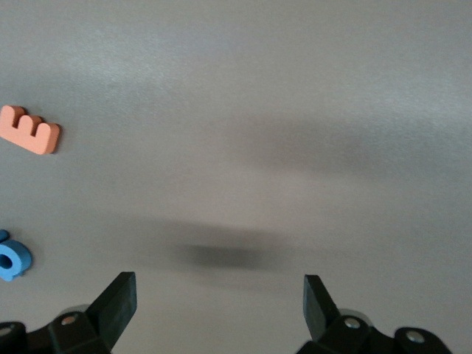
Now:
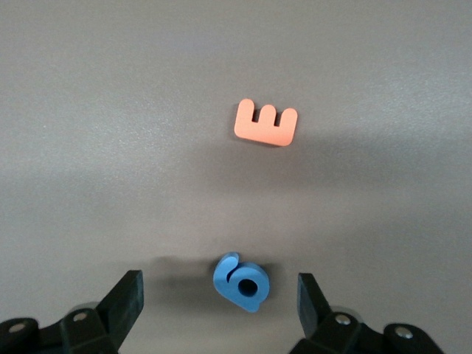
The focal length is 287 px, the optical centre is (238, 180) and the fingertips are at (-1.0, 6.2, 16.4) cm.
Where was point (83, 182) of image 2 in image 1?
out of view
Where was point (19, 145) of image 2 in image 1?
out of view
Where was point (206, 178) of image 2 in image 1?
out of view
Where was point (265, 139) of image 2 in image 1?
[23, 144]
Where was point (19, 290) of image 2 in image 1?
out of view
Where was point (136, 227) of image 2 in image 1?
out of view
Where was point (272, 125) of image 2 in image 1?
[29, 134]
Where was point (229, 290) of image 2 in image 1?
out of view
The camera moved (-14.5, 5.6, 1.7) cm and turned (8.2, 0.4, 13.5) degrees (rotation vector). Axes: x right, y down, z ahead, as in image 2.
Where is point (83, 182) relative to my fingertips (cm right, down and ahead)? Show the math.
In image 1: out of view, so can't triangulate
Estimated depth ~ 16.5 cm
Right of the camera = (x - centre x) * depth / focal length = (83 - 238) * 16.5 / 287 = -8.9 cm
Down from the camera = (y - centre y) * depth / focal length = (182 - 180) * 16.5 / 287 = 0.1 cm
Offset = (right, down, depth) - fingertips = (-8.9, 0.1, 16.5) - (-1.0, 6.2, 16.4) = (-7.9, -6.1, 0.1) cm
If I closed now, would that point be between the fingertips? no
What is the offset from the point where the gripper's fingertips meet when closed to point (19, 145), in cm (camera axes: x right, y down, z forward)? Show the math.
In image 1: out of view, so can't triangulate
Estimated depth ~ 16.4 cm
Right of the camera ~ -12.7 cm
Down from the camera ~ -2.0 cm
Offset = (right, down, depth) - fingertips = (-12.7, -2.0, 16.4) - (-1.0, 6.2, 16.4) = (-11.7, -8.2, 0.0) cm
If I closed now, would that point be between the fingertips? no
